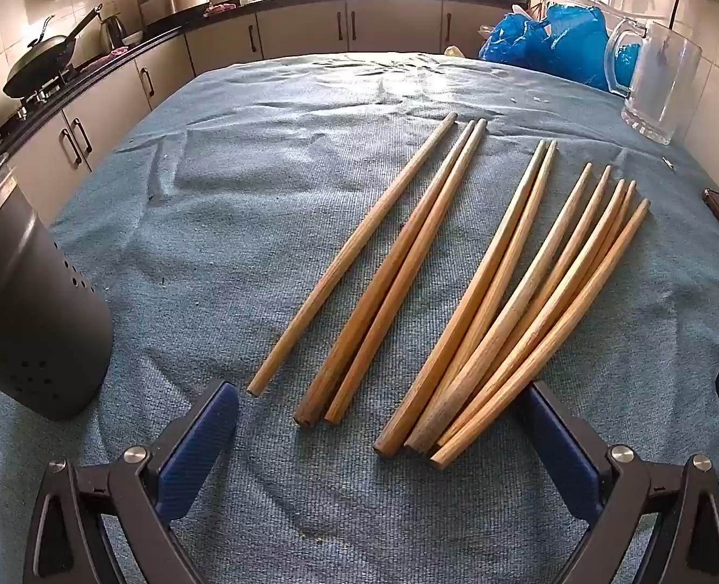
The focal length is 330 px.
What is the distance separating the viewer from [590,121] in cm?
25.0

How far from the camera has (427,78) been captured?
292 millimetres

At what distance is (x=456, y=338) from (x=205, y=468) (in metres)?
0.098

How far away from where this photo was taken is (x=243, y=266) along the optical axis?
0.151 meters

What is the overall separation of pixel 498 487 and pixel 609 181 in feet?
0.741

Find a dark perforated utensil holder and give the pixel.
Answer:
(23, 305)

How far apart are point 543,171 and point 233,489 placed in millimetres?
235

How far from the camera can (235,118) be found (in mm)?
254

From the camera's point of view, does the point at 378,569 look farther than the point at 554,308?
No

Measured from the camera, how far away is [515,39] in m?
0.479

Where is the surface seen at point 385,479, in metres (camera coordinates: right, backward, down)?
(0.008, -0.096, 0.062)

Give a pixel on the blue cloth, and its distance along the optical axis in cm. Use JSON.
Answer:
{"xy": [276, 197], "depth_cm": 18.0}

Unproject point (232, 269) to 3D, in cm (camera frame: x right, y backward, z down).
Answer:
(-6.1, -15.0, -1.0)

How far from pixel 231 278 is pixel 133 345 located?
0.195 feet

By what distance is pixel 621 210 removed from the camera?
161 millimetres

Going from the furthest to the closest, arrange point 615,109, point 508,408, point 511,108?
point 615,109, point 511,108, point 508,408

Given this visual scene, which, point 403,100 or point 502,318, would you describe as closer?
point 502,318

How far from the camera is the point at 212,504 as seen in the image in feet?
0.295

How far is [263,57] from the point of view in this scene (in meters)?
1.100
